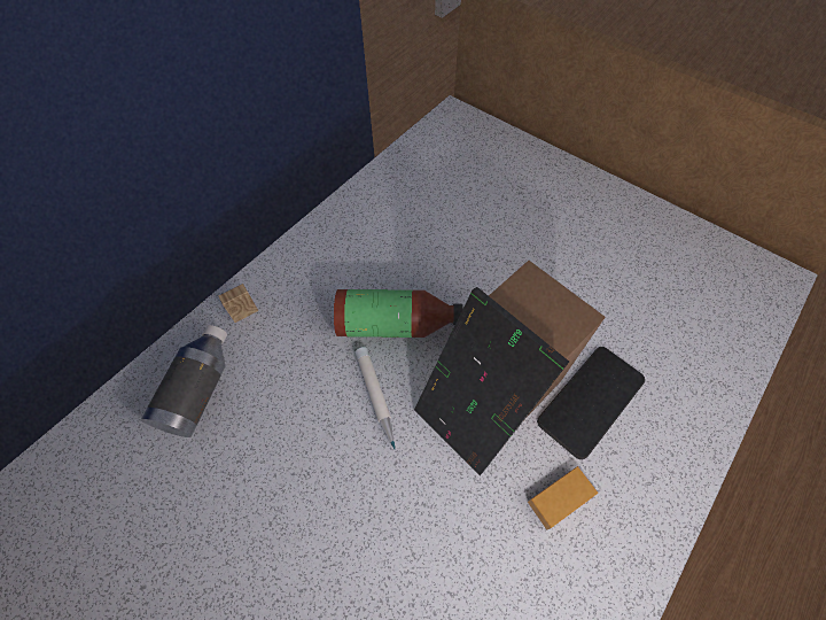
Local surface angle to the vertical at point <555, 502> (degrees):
90
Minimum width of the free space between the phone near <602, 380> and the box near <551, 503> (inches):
0.6
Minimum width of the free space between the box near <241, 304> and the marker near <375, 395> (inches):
6.6
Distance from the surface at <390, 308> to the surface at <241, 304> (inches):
8.7
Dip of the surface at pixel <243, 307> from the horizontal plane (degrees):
90
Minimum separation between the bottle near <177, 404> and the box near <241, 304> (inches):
1.2
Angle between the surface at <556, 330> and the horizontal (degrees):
0
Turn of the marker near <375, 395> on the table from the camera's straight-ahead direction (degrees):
19
